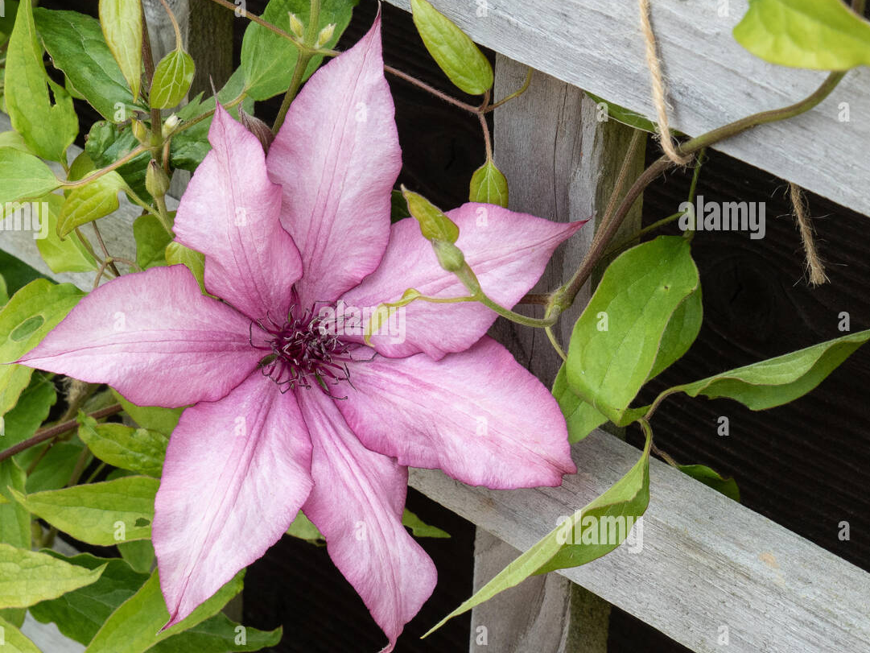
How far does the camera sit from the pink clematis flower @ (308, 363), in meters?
0.382 m
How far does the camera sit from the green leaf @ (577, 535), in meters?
0.340 m
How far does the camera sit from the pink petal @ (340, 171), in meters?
0.367 m
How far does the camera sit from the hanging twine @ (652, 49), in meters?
0.327 m
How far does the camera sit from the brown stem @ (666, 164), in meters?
0.344 m
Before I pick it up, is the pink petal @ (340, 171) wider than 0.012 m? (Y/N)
Y
